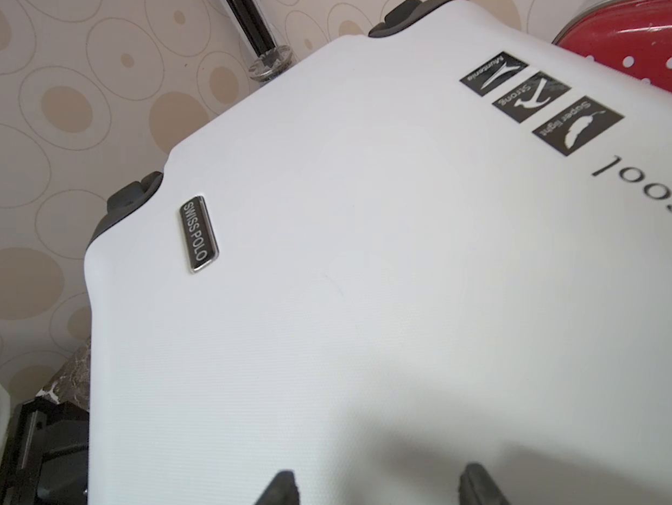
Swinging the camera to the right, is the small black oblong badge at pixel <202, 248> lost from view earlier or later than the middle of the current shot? earlier
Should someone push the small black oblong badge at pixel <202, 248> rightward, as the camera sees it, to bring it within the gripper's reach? yes
